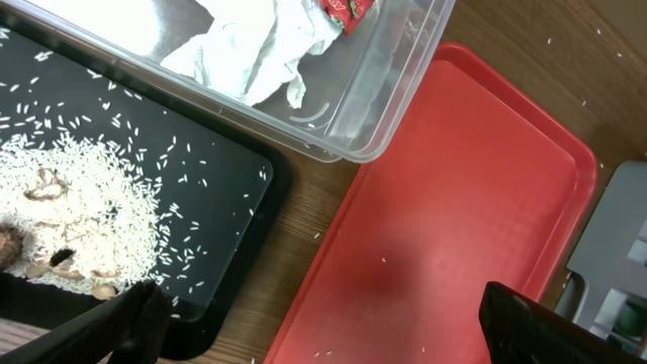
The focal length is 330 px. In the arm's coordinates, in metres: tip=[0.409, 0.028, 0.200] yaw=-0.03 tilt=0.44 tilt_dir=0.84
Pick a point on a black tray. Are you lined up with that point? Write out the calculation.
Black tray: at (246, 170)
Where the gripper would land: (254, 192)
Offset right in the image ≈ -0.007 m
Offset up in the image ≈ 0.021 m
Image right, in the arm's axes = (cos(yaw), sin(yaw)) = (cos(-0.03), sin(-0.03)) = (1.000, -0.030)
Image up, in the arm's axes = (-sin(yaw), cos(yaw)) = (0.030, 1.000)
Move = offset right · image right + offset up · image up = -0.007 · (1.000, -0.030) + 0.021 · (0.030, 1.000) = (-0.006, 0.021) m
Target = tip + move = (0.409, 0.028) + (-0.006, 0.021) = (0.403, 0.049) m
Length of the move = √((-0.006)² + 0.021²) = 0.022 m
Lined up (within 0.02 m)? 0.022 ≥ 0.02, so no
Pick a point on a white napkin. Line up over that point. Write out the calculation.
White napkin: at (241, 59)
Where the gripper would land: (254, 192)
Offset right in the image ≈ -0.011 m
Offset up in the image ≈ 0.107 m
Image right, in the arm's axes = (cos(yaw), sin(yaw)) = (cos(-0.03), sin(-0.03)) = (1.000, -0.030)
Image up, in the arm's axes = (-sin(yaw), cos(yaw)) = (0.030, 1.000)
Move = offset right · image right + offset up · image up = -0.011 · (1.000, -0.030) + 0.107 · (0.030, 1.000) = (-0.008, 0.107) m
Target = tip + move = (0.409, 0.028) + (-0.008, 0.107) = (0.401, 0.135) m
Length of the move = √((-0.008)² + 0.107²) = 0.107 m
Lined up before moving (within 0.02 m)? 0.107 ≥ 0.02, so no
